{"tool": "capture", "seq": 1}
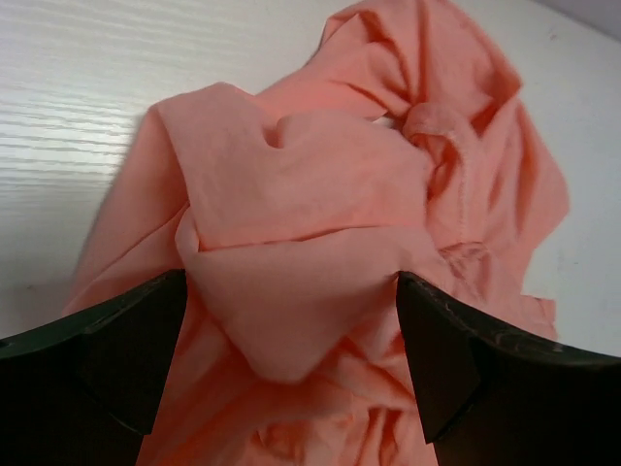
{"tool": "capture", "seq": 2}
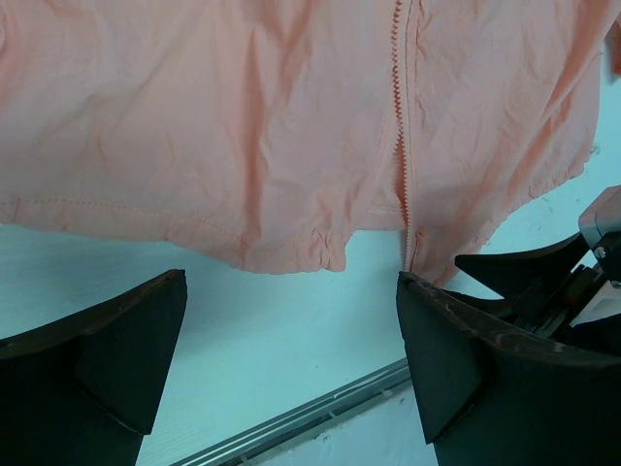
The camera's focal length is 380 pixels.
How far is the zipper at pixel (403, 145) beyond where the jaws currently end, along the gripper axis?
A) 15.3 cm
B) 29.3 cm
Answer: A
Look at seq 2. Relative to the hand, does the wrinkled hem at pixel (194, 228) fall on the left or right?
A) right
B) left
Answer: B
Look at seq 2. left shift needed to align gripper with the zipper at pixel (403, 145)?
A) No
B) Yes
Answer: A
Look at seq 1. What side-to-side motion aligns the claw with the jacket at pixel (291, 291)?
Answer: right 0.1 cm
